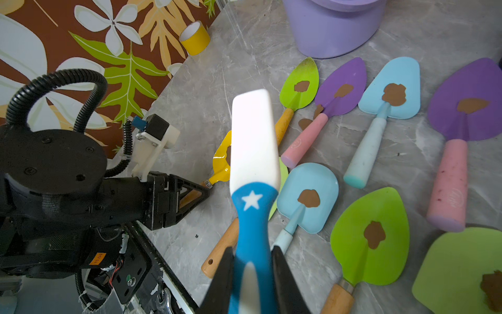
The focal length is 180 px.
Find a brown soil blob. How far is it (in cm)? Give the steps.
Location: (374, 231)
Edges: (367, 241), (381, 226)
Size in pixels = sqrt((381 - 367)**2 + (241 - 226)**2) = 21 px
Real size ~ 2.3 cm
Depth = focal length * real size / size in pixels = 180 * 2.3 / 21 = 19.7 cm
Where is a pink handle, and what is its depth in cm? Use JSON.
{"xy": [448, 198], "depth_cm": 17.1}
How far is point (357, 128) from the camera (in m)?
0.27
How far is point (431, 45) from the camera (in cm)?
27.7
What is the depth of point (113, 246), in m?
0.33
